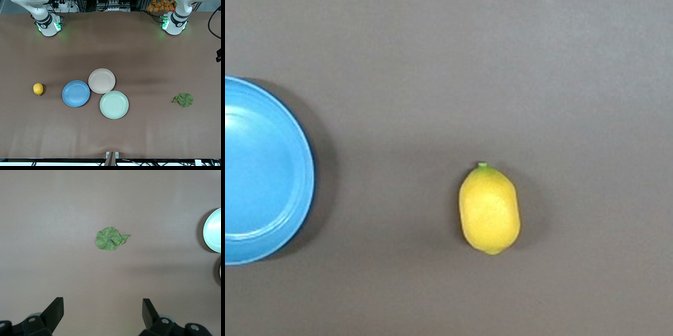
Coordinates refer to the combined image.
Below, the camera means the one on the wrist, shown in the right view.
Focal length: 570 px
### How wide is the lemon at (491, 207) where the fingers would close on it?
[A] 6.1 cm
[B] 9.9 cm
[A]

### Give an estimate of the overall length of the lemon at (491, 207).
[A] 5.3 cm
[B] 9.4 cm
[B]

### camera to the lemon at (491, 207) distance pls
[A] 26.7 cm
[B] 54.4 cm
[B]

